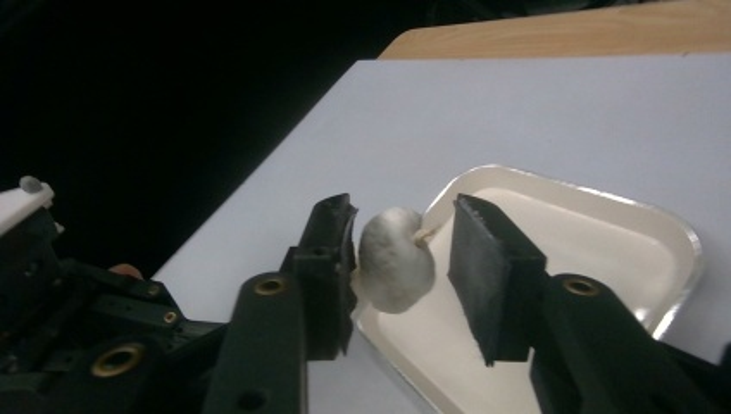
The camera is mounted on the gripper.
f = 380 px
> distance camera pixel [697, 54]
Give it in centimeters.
25.7 cm.
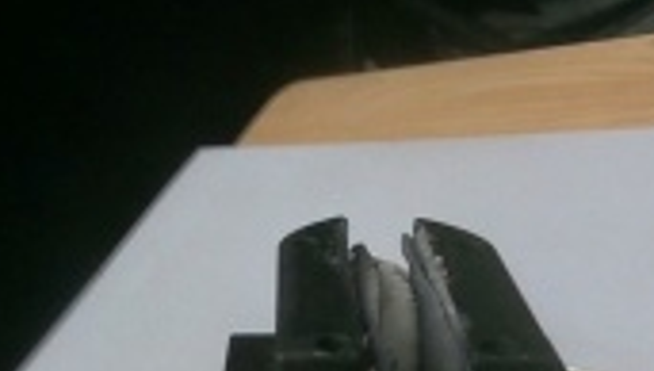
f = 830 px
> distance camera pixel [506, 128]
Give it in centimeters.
47.5 cm.
